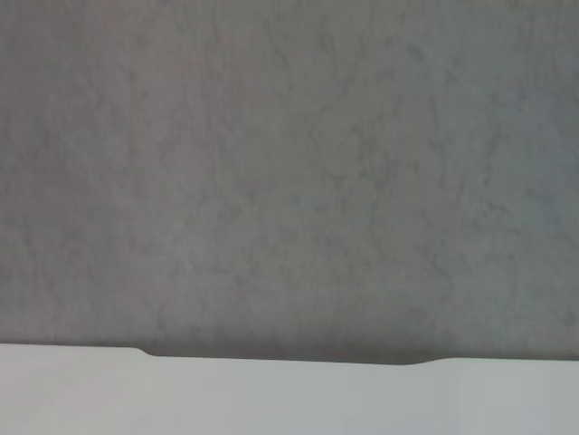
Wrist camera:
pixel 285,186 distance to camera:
0.594 metres.
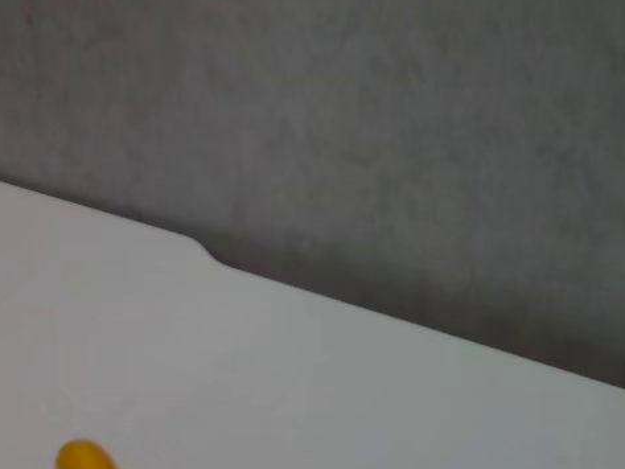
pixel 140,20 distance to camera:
0.589 metres.
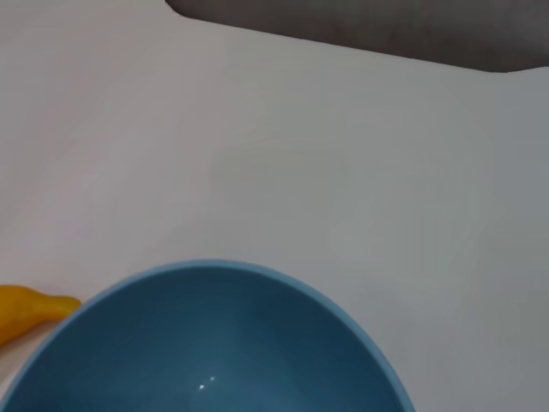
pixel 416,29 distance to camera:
0.466 metres.
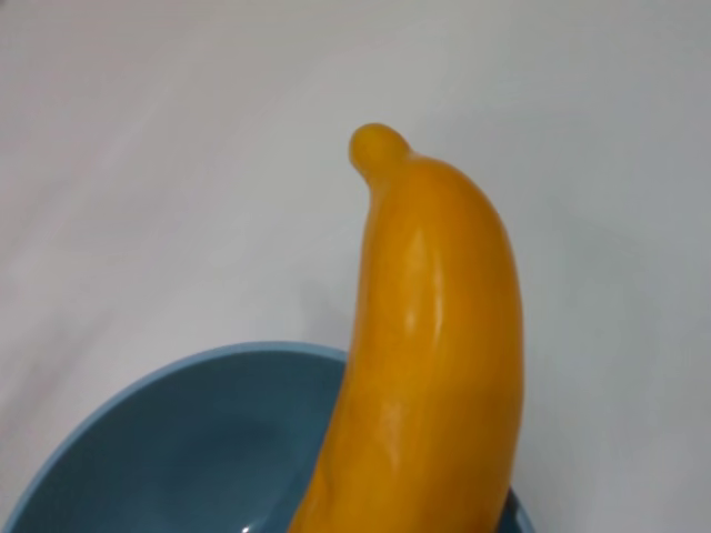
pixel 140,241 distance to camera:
0.408 metres.
